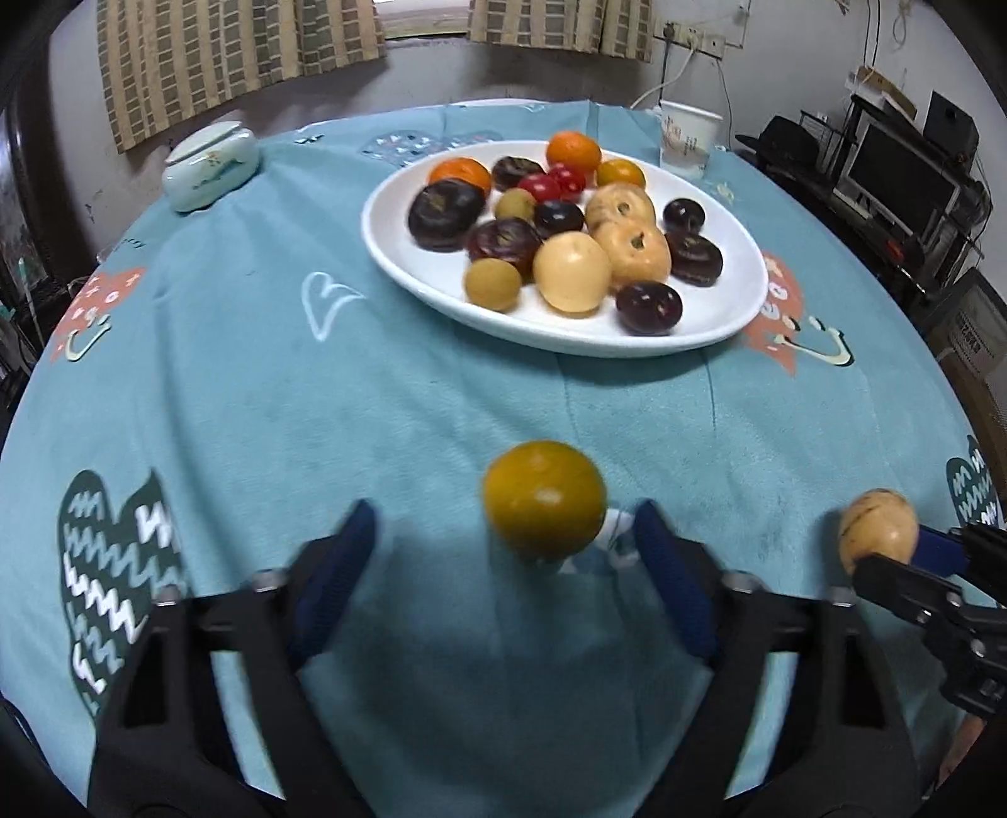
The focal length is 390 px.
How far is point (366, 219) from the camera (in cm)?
19.1
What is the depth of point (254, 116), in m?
0.684
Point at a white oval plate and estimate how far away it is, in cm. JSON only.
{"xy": [704, 316], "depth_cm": 19.2}
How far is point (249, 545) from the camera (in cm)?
12.0
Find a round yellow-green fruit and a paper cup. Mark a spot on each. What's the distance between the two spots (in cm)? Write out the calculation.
Round yellow-green fruit: pixel (543, 493), depth ≈ 10.9 cm
Paper cup: pixel (690, 129), depth ≈ 29.3 cm
Gap across the image ≈ 35.7 cm
Depth gap = 29.3 - 10.9 = 18.4 cm
Total distance = √(gap across the image² + depth gap²) = √(35.7² + 18.4²) = 40.2 cm
